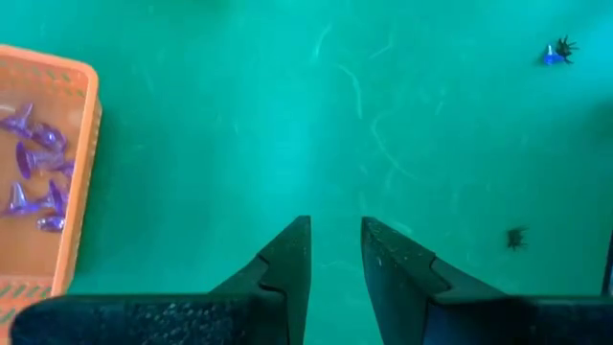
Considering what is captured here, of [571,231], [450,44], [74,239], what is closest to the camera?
[74,239]

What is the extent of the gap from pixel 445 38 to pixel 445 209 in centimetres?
17.2

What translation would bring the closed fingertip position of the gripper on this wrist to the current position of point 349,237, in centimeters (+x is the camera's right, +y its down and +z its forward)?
(2.6, 3.6, 17.2)

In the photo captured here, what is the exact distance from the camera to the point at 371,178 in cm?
28.7

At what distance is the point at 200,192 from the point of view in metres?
0.24

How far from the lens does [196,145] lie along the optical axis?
0.24 metres

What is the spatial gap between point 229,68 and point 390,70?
5.79 inches

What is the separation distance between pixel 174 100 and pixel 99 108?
1.95 inches

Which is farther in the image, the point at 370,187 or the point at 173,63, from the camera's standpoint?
the point at 370,187

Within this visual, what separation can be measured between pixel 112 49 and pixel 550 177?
456 mm

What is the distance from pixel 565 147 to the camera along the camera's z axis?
14.46 inches

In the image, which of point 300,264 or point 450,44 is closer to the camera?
point 300,264

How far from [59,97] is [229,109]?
0.361 feet

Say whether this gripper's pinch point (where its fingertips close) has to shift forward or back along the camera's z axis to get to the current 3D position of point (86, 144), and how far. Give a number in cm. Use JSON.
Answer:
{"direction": "forward", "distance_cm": 6.0}

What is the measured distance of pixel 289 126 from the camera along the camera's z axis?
26.2cm

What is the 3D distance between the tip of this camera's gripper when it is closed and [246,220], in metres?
0.16

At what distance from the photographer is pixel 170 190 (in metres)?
0.23

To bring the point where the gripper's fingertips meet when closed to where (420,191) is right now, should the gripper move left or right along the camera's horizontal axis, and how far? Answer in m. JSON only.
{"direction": "right", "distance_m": 0.099}

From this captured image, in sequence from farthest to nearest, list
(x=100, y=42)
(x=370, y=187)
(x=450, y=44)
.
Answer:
1. (x=450, y=44)
2. (x=370, y=187)
3. (x=100, y=42)

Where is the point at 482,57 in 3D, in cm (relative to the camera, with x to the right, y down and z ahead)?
(18.2, -12.4, 32.4)

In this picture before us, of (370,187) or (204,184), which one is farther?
(370,187)

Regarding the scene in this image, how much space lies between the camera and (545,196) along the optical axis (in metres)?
0.36

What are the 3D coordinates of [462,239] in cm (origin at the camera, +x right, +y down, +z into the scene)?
(16.0, 6.6, 32.3)

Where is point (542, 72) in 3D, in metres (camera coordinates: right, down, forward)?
(0.268, -0.119, 0.352)

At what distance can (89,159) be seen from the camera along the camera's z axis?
19.2 cm

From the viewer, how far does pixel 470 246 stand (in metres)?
0.33

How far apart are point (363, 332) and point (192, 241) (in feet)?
0.58
